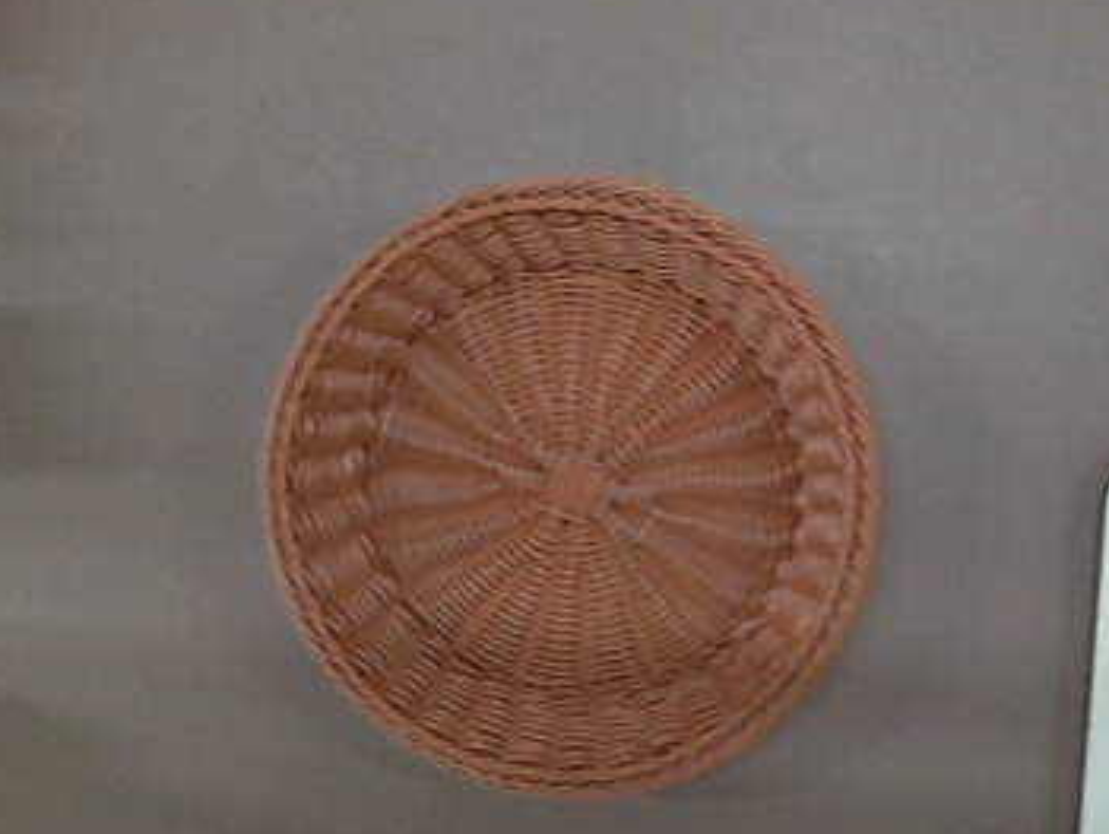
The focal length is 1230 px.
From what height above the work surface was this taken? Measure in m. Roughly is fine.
0.63m
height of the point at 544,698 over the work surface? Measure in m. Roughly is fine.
0.02m
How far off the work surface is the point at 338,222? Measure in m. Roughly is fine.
0.00m
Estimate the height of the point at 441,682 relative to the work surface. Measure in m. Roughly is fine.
0.03m
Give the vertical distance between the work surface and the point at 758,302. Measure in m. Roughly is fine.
0.04m
